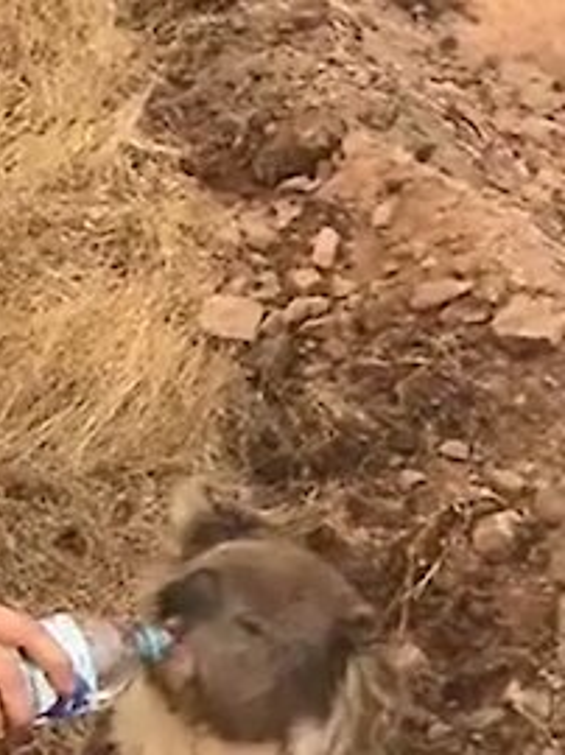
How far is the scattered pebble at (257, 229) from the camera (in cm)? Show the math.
Edge pixels: (239, 231), (278, 231)
True span ≈ 5.2 cm
Apparent span = 278 - 239 = 39 px
Focal length ≈ 2950 px
Depth = focal length * true span / apparent span = 2950 * 5.2 / 39 = 393.3 cm
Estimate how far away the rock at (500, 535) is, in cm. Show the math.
Edge pixels: (470, 534), (521, 534)
True span ≈ 6.0 cm
Apparent span = 521 - 470 = 51 px
Depth = focal length * true span / apparent span = 2950 * 6.0 / 51 = 347.1 cm
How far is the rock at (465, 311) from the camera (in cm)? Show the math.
Edge pixels: (439, 311), (493, 311)
True span ≈ 6.9 cm
Apparent span = 493 - 439 = 54 px
Depth = focal length * true span / apparent span = 2950 * 6.9 / 54 = 376.9 cm
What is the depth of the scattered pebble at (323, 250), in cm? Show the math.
Edge pixels: (325, 226), (325, 269)
True span ≈ 5.7 cm
Apparent span = 269 - 226 = 43 px
Depth = focal length * true span / apparent span = 2950 * 5.7 / 43 = 391.0 cm
